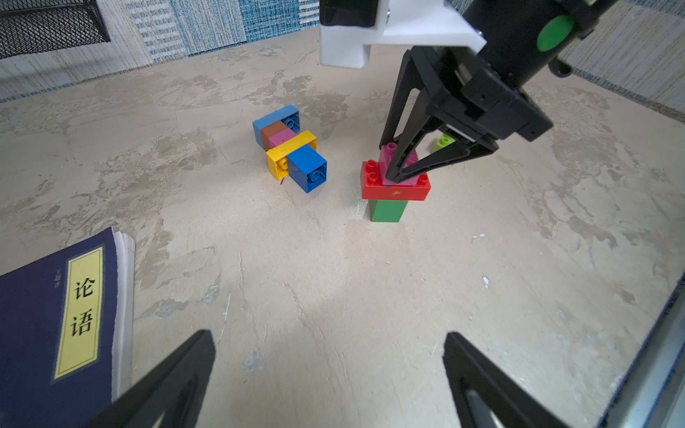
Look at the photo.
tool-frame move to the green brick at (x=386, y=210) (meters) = right: 0.057, down: 0.027, forward: 0.159
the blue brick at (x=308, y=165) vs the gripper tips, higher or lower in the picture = higher
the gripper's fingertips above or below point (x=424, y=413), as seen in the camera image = above
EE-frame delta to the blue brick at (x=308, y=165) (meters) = left: 0.026, up: 0.006, forward: 0.197
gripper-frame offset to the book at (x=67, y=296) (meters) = left: 0.219, down: 0.065, forward: 0.084
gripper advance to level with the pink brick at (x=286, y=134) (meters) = 0.241
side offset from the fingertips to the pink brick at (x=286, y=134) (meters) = left: 0.055
